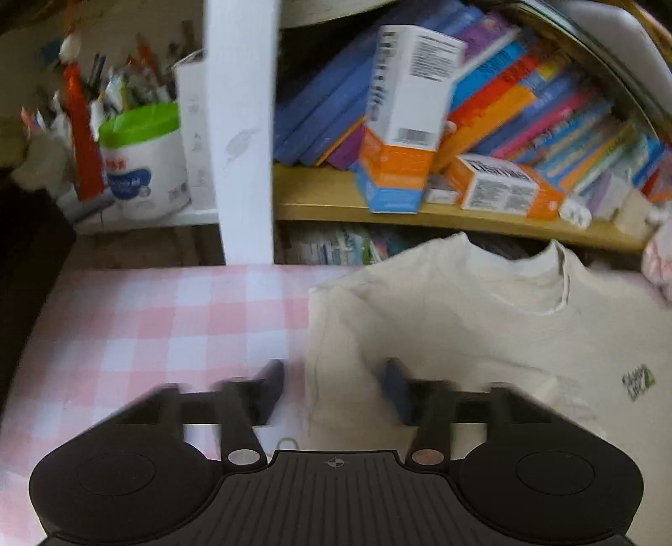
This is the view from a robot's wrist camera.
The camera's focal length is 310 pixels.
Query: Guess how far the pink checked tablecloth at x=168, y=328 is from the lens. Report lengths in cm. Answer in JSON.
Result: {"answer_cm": 18.2}
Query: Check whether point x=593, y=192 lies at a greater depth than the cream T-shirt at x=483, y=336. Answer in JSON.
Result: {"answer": true}
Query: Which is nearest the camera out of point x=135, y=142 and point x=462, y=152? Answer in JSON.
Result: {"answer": "point x=135, y=142"}
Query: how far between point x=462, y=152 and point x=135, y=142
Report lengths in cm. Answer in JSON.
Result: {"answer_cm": 29.5}
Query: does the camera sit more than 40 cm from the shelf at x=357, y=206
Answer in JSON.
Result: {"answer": false}
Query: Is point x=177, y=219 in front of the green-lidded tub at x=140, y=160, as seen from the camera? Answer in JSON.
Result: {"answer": false}
